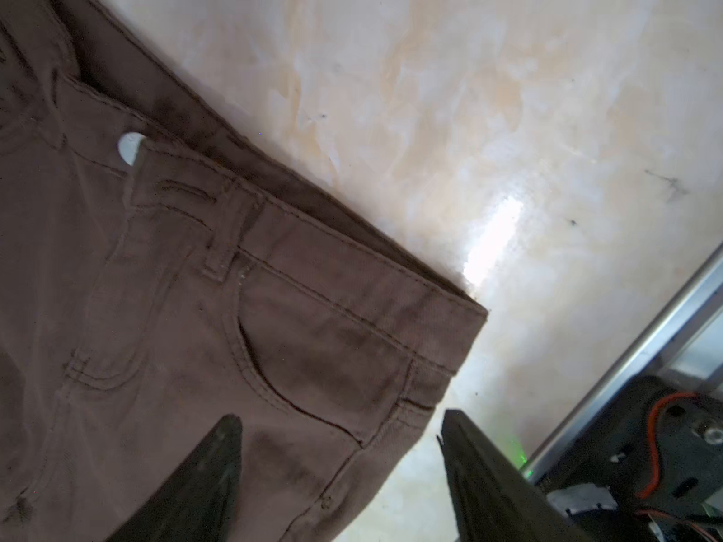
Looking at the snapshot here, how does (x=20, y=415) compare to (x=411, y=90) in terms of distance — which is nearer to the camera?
(x=411, y=90)

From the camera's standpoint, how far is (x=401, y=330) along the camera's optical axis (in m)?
0.167

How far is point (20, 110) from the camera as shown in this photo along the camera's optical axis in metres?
0.155

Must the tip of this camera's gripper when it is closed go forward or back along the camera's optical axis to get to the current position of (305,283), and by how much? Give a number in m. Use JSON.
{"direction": "forward", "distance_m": 0.068}

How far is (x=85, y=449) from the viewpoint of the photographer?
21.0 centimetres

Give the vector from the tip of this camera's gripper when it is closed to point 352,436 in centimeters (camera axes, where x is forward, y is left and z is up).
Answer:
(8.5, -0.1, -4.1)

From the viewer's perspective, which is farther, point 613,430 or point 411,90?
point 613,430

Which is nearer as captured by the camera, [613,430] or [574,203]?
[574,203]

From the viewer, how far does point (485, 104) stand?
149mm

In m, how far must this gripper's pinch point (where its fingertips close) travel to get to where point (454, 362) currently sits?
0.093

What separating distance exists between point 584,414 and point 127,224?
0.280 m

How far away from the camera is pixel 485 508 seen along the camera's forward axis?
0.260ft

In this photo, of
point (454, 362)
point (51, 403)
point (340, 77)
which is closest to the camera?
point (340, 77)

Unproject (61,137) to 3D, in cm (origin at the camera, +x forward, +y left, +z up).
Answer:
(15.7, 16.9, 7.0)

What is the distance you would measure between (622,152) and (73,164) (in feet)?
0.943

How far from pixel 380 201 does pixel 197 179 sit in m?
0.097

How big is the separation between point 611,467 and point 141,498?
314 mm

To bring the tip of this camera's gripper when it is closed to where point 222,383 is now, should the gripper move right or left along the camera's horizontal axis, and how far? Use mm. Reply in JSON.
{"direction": "left", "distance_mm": 78}

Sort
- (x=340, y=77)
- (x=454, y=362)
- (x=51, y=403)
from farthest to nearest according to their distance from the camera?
(x=51, y=403) > (x=454, y=362) > (x=340, y=77)

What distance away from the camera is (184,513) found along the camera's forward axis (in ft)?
0.229

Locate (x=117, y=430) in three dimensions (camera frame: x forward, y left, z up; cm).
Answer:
(20.1, 17.1, -10.4)

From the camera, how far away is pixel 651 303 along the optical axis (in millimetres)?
169

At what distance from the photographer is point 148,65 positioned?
0.146 m

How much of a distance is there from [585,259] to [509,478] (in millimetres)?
132

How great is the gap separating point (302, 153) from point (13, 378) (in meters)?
0.269

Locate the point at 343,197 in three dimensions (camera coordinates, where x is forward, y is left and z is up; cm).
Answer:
(16.5, 1.0, 3.7)

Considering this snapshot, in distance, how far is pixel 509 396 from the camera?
0.190 m
